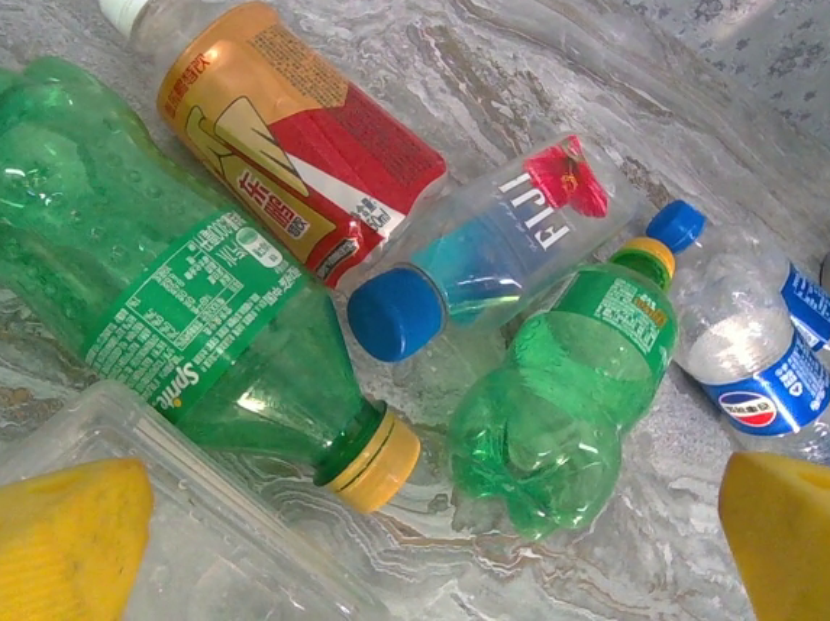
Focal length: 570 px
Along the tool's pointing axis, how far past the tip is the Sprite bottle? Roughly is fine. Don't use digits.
Six centimetres.
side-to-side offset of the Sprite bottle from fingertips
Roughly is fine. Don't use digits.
Six centimetres left.
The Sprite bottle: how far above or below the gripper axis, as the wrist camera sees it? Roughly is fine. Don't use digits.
One centimetre up.
